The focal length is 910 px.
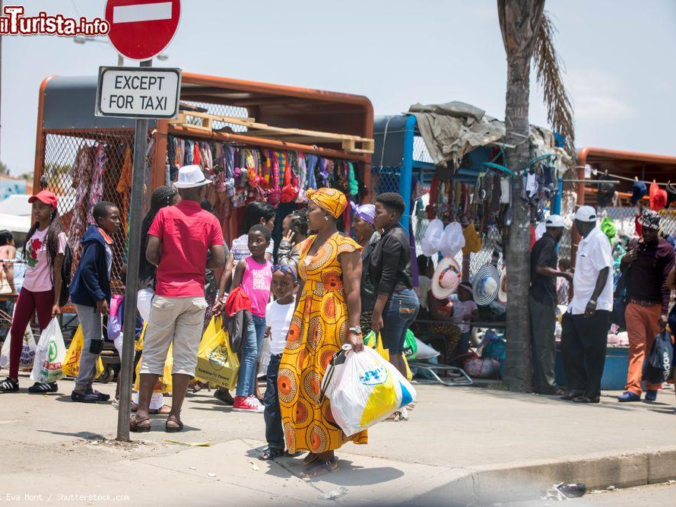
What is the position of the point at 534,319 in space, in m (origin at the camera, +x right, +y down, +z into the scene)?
(2.41, 0.81, 11.17)

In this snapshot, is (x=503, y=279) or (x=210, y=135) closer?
(x=210, y=135)

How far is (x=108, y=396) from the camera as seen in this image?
8514 millimetres

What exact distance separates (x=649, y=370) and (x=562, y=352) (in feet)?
3.75

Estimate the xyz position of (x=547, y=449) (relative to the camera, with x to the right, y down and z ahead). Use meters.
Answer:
(1.60, 1.49, 6.94)

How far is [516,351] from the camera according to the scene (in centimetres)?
1116

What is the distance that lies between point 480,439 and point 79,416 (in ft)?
10.8

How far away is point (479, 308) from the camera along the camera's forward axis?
1255 cm

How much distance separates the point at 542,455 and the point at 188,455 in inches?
101

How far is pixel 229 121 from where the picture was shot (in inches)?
417

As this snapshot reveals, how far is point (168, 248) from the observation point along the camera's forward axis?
22.5ft

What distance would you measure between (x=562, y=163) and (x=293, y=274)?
20.9 feet

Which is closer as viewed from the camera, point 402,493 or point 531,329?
point 402,493

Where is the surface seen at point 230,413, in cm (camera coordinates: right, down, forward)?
(-98, 144, 821)

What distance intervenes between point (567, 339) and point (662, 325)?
128 centimetres

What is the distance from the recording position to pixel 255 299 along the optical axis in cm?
848

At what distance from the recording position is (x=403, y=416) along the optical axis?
8112 mm

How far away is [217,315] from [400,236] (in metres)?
1.83

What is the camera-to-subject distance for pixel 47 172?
1098 cm

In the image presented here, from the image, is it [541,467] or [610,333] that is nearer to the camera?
[541,467]

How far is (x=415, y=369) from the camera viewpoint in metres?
11.5

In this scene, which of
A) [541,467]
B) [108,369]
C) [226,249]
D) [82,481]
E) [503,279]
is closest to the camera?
[82,481]

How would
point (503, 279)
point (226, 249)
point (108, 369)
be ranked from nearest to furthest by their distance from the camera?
point (226, 249) < point (108, 369) < point (503, 279)
